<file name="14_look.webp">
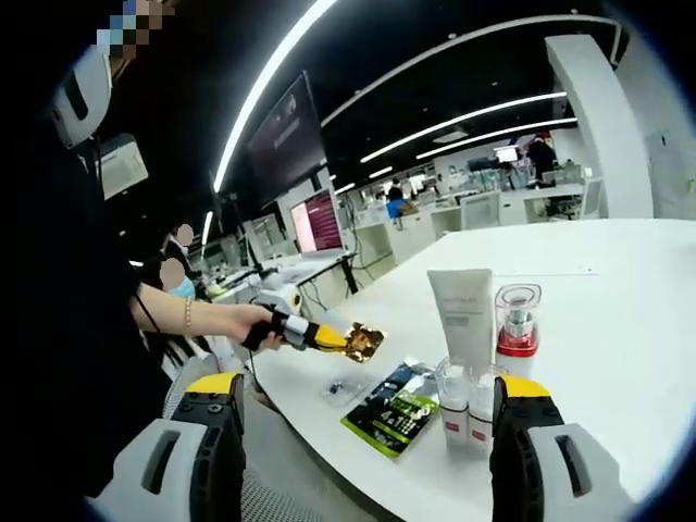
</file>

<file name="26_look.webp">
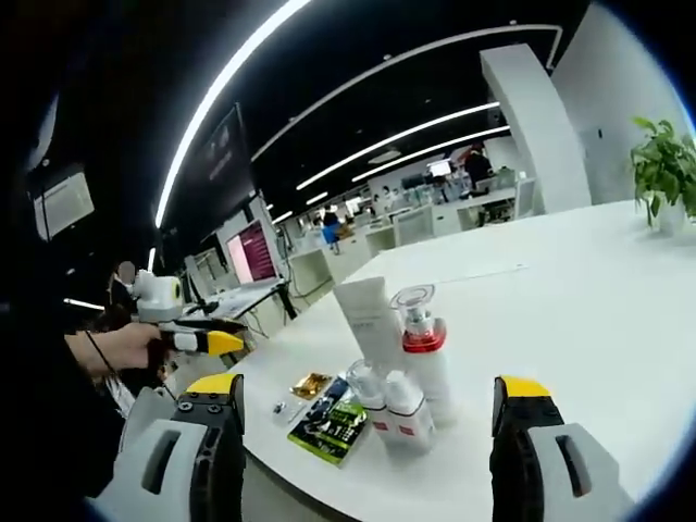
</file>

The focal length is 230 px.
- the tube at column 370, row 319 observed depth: 21.6 cm
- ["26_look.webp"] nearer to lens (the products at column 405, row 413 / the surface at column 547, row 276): the products at column 405, row 413
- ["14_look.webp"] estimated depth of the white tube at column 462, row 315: 18.6 cm
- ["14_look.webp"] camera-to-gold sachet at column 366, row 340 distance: 34.0 cm
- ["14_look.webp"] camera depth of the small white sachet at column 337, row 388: 35.3 cm
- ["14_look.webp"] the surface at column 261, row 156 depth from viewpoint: 85.9 cm
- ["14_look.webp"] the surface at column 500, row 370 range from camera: 14.0 cm
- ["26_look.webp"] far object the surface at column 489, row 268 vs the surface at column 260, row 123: the surface at column 260, row 123
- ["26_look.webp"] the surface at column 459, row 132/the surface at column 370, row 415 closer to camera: the surface at column 370, row 415
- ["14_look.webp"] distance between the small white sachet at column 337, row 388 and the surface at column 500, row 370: 28.7 cm
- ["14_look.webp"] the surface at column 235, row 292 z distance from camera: 165.0 cm
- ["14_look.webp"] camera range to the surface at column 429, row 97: 294.3 cm
